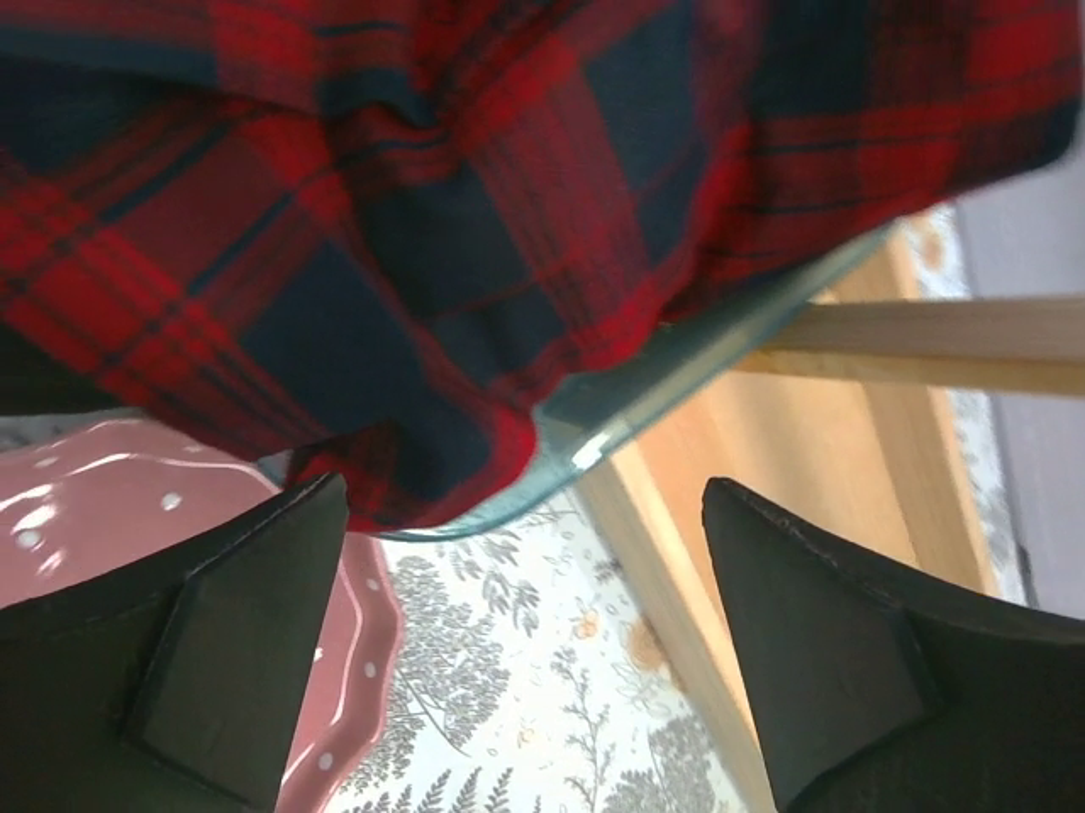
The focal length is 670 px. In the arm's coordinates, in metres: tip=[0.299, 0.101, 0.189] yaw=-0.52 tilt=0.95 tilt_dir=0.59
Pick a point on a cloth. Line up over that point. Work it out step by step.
Cloth: at (333, 232)
Going straight down, the gripper lands at: (437, 466)
Error right in the picture ≈ -0.030 m
Error up in the picture ≈ 0.061 m
Picture right, in the arm's axes = (cos(yaw), sin(yaw)) = (cos(-0.52), sin(-0.52)) = (0.868, -0.497)
Picture up, in the arm's axes = (-sin(yaw), cos(yaw)) = (0.497, 0.868)
Move = error right * picture right + error up * picture up = -0.030 * (0.868, -0.497) + 0.061 * (0.497, 0.868) = (0.004, 0.068) m
New position = tip + move = (0.299, 0.101) + (0.004, 0.068) = (0.303, 0.169) m
Length of the move = sqrt(0.004^2 + 0.068^2) = 0.068 m
Already lined up (within 0.02 m)? 0.068 >= 0.02, so no
